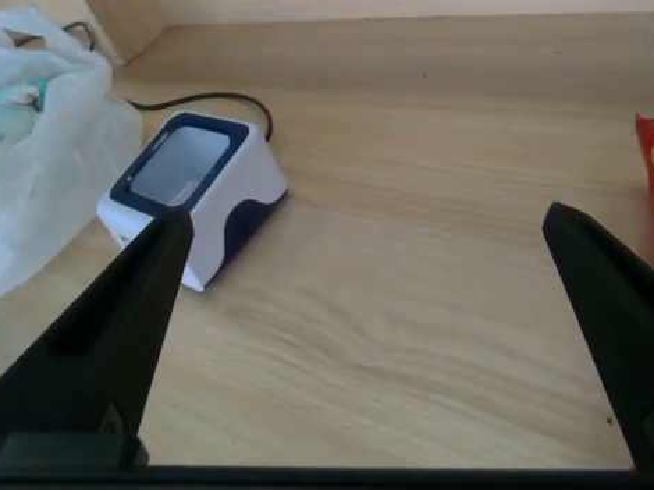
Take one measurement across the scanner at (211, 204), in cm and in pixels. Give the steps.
Actual span ≈ 10.6 cm
Edge pixels: (144, 148), (250, 237)
Span in the image = √((250 − 144)² + (237 − 148)²) = 138 px
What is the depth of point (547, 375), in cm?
23.4
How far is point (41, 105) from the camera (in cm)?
46.7
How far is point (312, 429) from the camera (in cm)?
24.2
